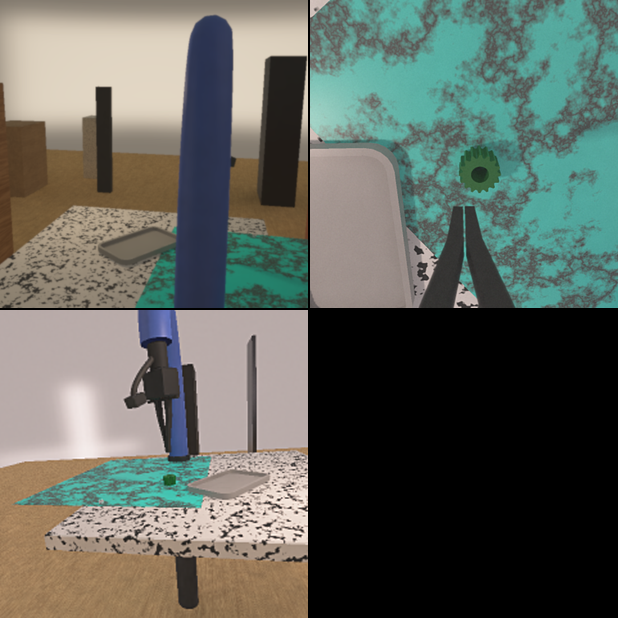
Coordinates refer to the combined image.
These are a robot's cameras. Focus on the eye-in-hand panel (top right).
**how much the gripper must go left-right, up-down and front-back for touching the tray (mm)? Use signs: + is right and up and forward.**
[-114, -64, 86]

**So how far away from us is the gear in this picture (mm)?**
207

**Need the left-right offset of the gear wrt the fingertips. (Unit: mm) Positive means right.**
15

